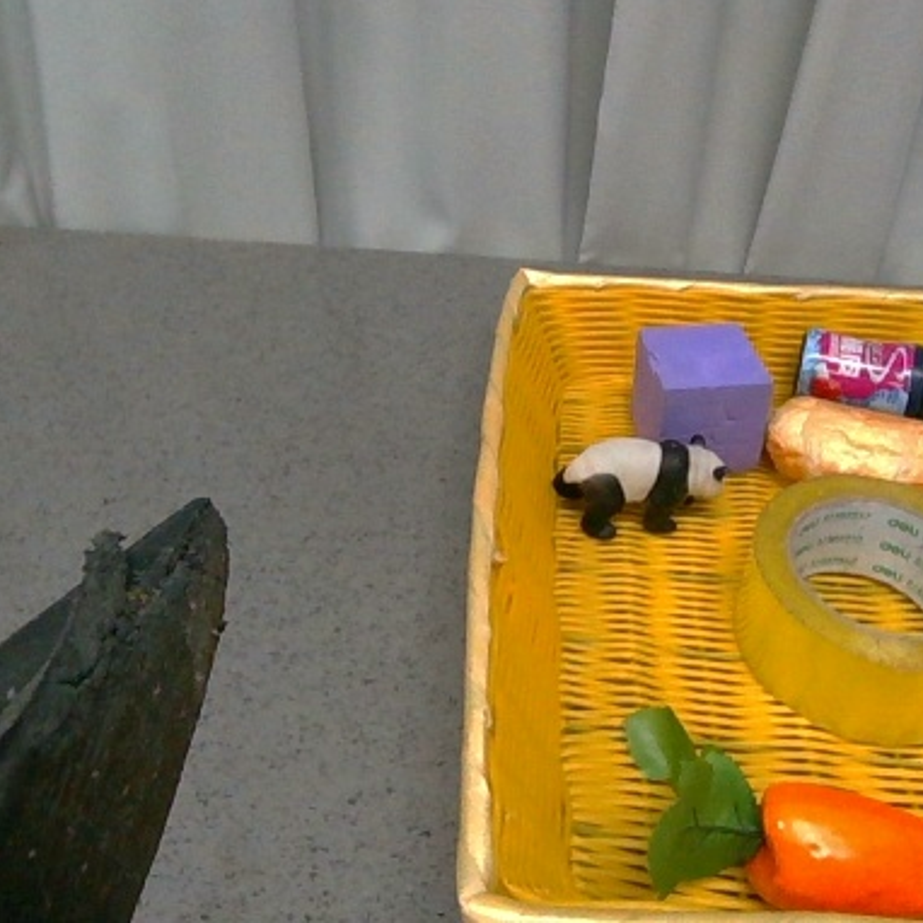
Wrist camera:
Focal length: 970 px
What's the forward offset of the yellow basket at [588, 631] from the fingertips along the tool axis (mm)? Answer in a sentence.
Projected onto the approach axis, the distance from the fingertips to the yellow basket at [588, 631] comes to 234 millimeters.
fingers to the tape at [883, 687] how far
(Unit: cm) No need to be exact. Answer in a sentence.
Right now, the tape at [883, 687] is 32 centimeters from the gripper tips.
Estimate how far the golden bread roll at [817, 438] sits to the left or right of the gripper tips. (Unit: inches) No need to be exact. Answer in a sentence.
To be in line with the golden bread roll at [817, 438], the fingertips should slide 5 inches to the right.
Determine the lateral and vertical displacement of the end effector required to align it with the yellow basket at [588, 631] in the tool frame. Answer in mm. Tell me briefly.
You'd move 16 millimeters to the right and 255 millimeters down.
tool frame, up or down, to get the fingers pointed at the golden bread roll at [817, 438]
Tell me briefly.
Move down.
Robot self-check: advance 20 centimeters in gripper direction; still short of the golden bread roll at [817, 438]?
yes
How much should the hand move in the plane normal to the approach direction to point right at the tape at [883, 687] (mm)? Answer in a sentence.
It's 127 millimeters to the right and 229 millimeters down in the gripper's frame.
